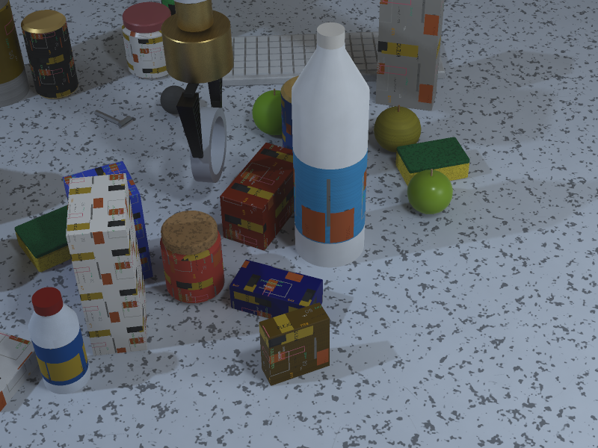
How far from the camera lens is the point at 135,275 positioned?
1067mm

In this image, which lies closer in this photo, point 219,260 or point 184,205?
point 219,260

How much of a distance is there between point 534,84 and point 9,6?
80.1 cm

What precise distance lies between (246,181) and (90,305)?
277mm

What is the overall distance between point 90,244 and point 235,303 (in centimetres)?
22.0

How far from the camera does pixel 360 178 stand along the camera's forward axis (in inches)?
45.36

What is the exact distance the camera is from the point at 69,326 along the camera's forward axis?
1.029 m

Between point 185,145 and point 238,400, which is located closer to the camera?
point 238,400

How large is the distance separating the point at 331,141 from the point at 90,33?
72.5cm

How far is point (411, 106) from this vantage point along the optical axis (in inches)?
58.16

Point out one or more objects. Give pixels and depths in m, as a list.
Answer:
- box [294,343]: 1.054 m

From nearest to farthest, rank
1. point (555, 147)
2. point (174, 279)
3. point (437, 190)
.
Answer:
point (174, 279), point (437, 190), point (555, 147)

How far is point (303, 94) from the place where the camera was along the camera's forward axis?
1.079 meters

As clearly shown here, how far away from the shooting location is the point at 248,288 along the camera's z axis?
1.142 meters

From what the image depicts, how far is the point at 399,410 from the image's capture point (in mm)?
1055

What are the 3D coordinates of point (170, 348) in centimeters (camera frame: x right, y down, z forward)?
(-14.8, 14.3, 112.6)

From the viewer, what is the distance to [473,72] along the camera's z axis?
1552mm

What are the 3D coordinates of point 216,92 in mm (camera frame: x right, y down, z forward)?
(-108, -172, 1287)
